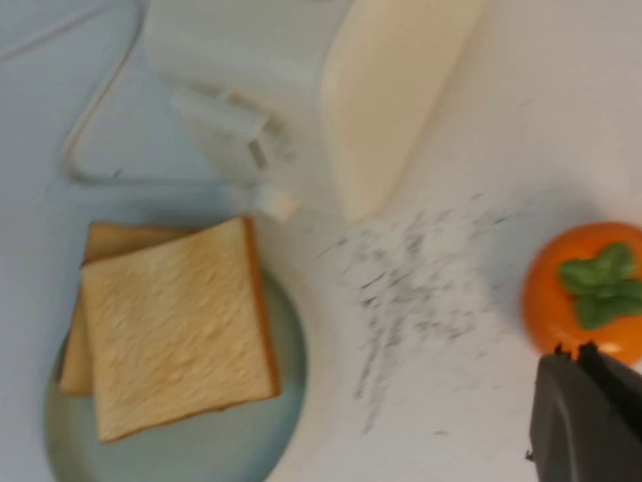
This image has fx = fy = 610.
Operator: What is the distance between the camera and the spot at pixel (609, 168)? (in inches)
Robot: 15
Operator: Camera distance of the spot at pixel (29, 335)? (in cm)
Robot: 46
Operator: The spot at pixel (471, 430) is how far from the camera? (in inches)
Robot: 14
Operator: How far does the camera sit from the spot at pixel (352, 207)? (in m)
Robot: 0.39
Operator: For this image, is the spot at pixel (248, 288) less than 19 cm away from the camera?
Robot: Nope
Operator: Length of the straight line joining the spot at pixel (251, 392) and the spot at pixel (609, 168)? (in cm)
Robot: 27
